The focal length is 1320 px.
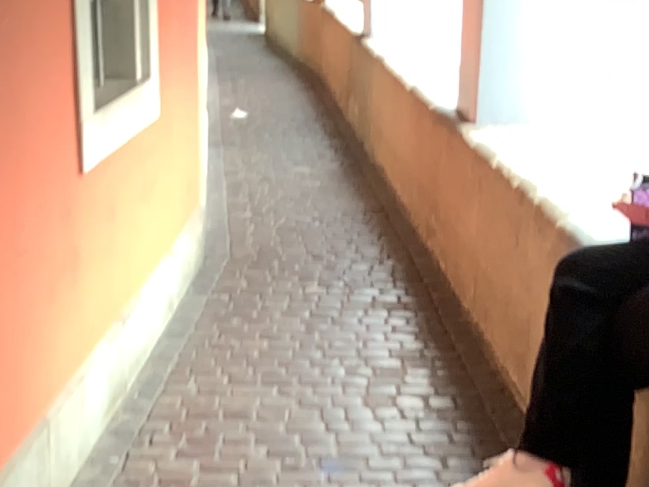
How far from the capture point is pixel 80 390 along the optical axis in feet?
11.1

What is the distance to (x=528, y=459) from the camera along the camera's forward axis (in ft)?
8.08

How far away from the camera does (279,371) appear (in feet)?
13.9

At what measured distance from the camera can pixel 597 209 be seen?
4.24 m

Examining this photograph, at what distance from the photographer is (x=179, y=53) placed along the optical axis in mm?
4889

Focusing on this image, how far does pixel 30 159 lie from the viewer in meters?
2.92
